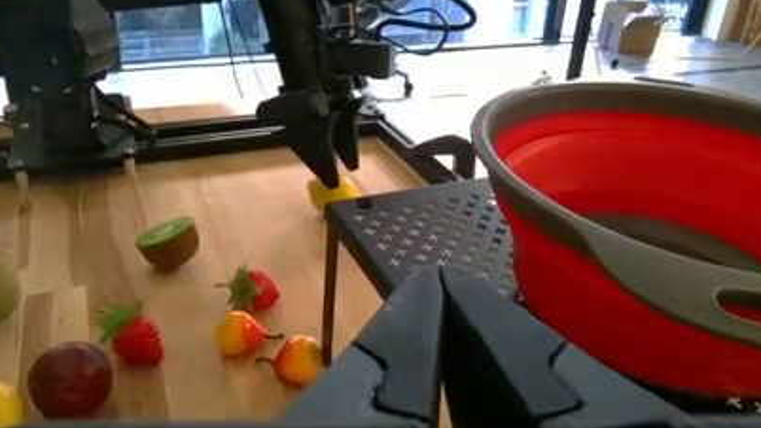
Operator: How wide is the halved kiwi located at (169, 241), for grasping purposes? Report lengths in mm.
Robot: 45 millimetres
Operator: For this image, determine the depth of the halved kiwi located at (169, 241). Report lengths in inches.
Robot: 20.0 inches
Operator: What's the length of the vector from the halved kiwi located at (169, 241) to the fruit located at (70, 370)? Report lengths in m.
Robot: 0.155 metres
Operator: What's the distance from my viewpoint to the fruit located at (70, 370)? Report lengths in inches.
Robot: 14.5 inches
